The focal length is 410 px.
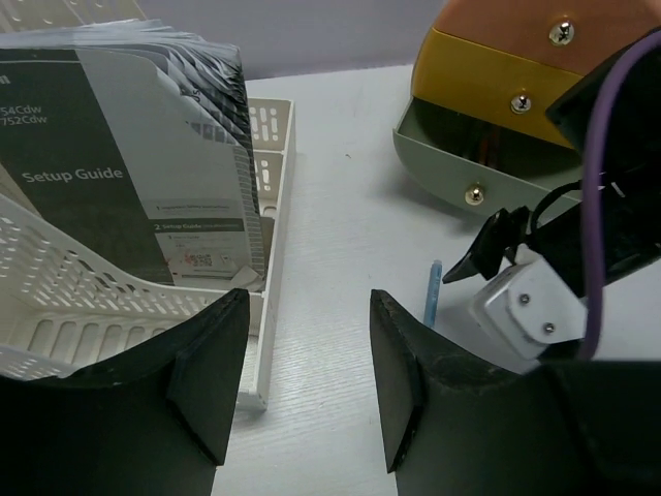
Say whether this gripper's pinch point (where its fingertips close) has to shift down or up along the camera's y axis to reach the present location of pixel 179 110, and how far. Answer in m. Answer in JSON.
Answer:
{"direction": "up", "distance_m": 0.108}

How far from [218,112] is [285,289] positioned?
0.228 meters

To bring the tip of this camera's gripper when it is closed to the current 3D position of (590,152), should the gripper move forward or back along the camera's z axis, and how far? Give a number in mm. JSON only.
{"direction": "forward", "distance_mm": 62}

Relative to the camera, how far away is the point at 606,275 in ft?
0.850

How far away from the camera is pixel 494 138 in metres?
0.524

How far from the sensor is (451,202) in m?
0.483

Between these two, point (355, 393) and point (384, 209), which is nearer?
point (355, 393)

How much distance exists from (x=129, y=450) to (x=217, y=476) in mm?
52

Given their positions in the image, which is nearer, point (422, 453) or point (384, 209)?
point (422, 453)

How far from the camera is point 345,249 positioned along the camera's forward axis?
0.475 m

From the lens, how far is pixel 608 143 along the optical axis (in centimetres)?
23.9

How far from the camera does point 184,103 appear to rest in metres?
0.255

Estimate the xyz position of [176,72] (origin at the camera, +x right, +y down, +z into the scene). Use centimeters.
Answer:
(-9.0, -11.0, 24.8)

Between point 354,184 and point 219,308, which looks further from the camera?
point 354,184

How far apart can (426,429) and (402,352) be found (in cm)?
2.3

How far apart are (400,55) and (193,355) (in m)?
0.671

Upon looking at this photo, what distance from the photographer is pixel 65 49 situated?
0.243 metres

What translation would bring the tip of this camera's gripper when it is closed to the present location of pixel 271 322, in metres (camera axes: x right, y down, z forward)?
(-0.043, 0.049, 0.230)

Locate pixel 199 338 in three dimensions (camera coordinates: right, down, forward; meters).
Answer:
(-0.029, 0.020, 0.095)

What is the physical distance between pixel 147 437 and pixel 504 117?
46.9 centimetres

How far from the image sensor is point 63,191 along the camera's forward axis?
0.324m

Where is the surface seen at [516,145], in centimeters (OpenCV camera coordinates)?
(25.1, -13.8, 52.1)

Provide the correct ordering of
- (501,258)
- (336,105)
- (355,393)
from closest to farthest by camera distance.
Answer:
1. (501,258)
2. (355,393)
3. (336,105)

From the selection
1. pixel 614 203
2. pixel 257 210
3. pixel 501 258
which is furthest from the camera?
pixel 257 210

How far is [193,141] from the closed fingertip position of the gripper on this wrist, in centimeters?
17.8

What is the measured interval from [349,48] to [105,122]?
45.1cm

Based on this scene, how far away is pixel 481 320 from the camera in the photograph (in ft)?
0.820
